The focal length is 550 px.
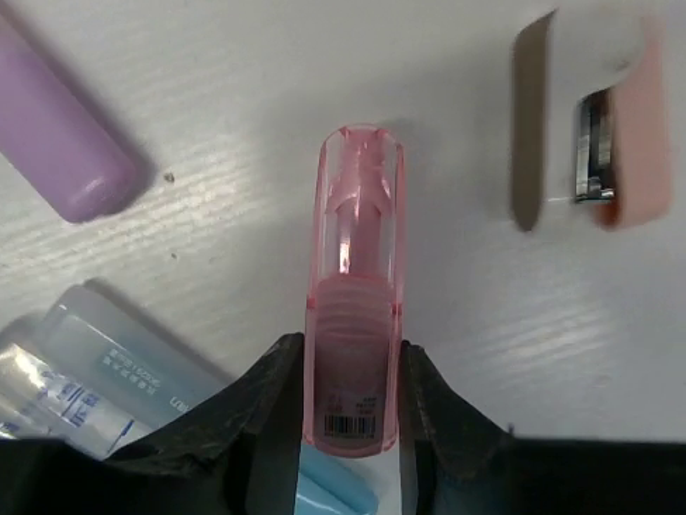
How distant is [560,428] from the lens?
18.7 centimetres

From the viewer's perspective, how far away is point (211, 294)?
0.172m

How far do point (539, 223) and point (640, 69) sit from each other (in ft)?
0.160

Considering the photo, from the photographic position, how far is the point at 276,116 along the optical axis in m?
0.166

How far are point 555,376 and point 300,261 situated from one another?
0.314 ft

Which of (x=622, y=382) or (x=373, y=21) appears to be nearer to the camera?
(x=373, y=21)

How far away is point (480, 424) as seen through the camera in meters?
0.086

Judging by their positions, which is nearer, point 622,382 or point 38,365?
point 38,365

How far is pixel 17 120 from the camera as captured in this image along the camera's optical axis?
147 mm

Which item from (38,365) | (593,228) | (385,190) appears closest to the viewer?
(385,190)

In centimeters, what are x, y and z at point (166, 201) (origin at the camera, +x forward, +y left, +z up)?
(16.7, 5.2, 1.6)

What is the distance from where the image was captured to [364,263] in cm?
13.6

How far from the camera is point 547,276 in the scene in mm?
179

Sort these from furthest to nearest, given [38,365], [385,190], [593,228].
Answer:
[593,228], [38,365], [385,190]

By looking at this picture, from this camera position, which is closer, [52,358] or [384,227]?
[384,227]

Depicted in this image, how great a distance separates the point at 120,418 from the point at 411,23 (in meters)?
0.144

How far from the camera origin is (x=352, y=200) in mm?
136

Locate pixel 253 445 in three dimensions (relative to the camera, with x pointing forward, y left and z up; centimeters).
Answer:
(8.0, 1.3, -2.7)

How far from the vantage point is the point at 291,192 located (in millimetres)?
170

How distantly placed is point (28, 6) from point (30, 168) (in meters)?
0.046

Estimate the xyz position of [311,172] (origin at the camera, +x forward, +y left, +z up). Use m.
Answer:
(0.169, 0.009, 0.025)

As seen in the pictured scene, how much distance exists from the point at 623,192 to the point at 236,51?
4.62 inches

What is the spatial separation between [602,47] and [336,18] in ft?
0.242
